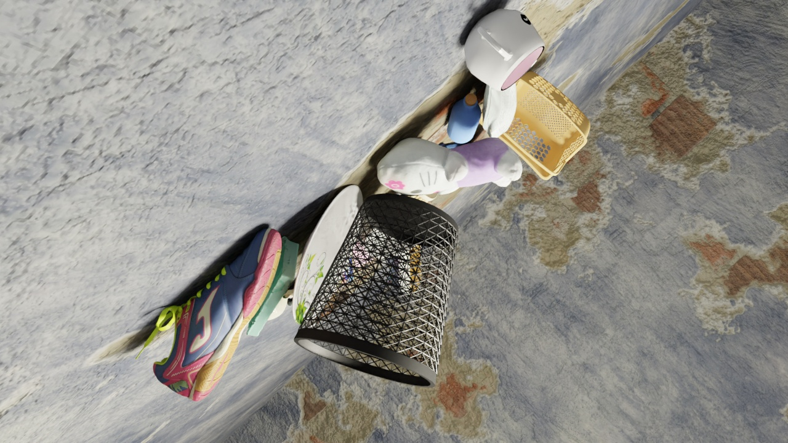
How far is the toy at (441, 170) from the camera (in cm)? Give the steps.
Edges: (376, 166), (522, 166)
Physical span ≈ 21.9 cm
Span in pixels = 522 - 376 = 146 px
Focal length ≈ 560 px
Depth = focal length * physical span / span in pixels = 560 * 21.9 / 146 = 84.0 cm
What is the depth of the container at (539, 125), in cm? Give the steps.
Edges: (512, 87), (578, 152)
Physical span ≈ 17.6 cm
Span in pixels = sqrt((578 - 512)^2 + (152 - 87)^2) = 93 px
Depth = focal length * physical span / span in pixels = 560 * 17.6 / 93 = 106.0 cm
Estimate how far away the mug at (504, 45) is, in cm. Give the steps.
Edges: (529, 19), (473, 75)
Physical span ≈ 9.4 cm
Span in pixels = sqrt((529 - 473)^2 + (75 - 19)^2) = 79 px
Depth = focal length * physical span / span in pixels = 560 * 9.4 / 79 = 66.6 cm
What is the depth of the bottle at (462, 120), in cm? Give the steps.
Edges: (472, 90), (457, 144)
Physical span ≈ 9.1 cm
Span in pixels = sqrt((472 - 457)^2 + (144 - 90)^2) = 56 px
Depth = focal length * physical span / span in pixels = 560 * 9.1 / 56 = 91.0 cm
